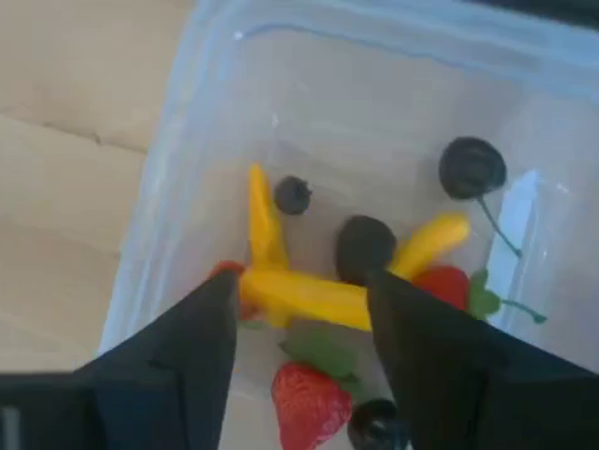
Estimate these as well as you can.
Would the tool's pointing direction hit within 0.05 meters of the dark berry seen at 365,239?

Yes.

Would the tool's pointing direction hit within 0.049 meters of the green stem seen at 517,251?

No.

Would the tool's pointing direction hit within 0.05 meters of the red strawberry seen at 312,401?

No.

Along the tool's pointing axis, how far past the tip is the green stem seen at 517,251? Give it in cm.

6

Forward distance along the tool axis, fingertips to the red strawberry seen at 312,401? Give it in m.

0.03

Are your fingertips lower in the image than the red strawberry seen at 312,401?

No.

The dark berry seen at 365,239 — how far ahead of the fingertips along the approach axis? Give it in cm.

6

